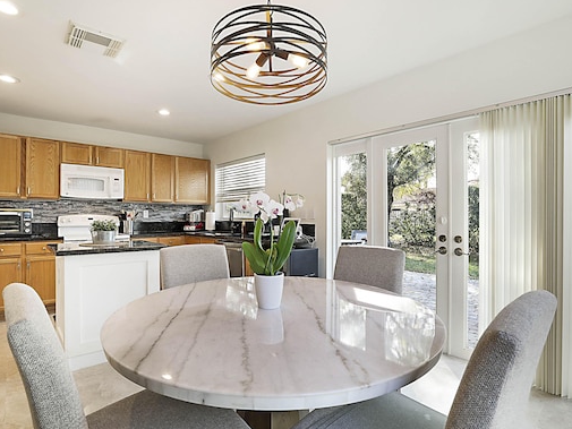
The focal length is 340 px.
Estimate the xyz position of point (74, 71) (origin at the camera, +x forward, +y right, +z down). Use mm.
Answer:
(2928, -1854, -1247)

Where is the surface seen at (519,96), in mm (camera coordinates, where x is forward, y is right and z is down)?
(2337, 1582, -798)

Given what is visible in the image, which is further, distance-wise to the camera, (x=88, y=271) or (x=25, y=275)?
(x=25, y=275)

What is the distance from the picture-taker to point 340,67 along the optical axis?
2.87m

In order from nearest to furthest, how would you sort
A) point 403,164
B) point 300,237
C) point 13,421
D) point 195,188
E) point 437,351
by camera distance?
point 437,351 < point 13,421 < point 403,164 < point 300,237 < point 195,188

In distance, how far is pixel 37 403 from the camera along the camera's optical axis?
2.46ft

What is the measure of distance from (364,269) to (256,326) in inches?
45.9

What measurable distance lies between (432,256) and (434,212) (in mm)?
377

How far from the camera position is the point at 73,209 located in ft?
15.4

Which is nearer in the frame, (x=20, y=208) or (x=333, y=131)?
(x=333, y=131)

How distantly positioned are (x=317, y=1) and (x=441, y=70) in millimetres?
1299

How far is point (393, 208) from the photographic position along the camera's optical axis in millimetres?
3162

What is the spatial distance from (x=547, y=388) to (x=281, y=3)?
2960 mm

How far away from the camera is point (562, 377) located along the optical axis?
2158mm

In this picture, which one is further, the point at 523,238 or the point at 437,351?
the point at 523,238

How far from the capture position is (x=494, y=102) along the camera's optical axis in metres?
2.46

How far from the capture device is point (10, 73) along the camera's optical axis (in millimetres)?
2959

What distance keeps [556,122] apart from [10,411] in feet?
12.4

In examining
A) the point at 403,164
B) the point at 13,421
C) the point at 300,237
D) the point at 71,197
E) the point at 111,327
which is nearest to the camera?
the point at 111,327

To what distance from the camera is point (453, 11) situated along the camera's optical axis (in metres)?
2.10

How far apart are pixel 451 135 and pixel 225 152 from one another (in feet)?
11.3

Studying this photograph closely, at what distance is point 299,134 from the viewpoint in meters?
4.00

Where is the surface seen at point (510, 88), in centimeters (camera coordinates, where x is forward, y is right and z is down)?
(238, 155, -87)
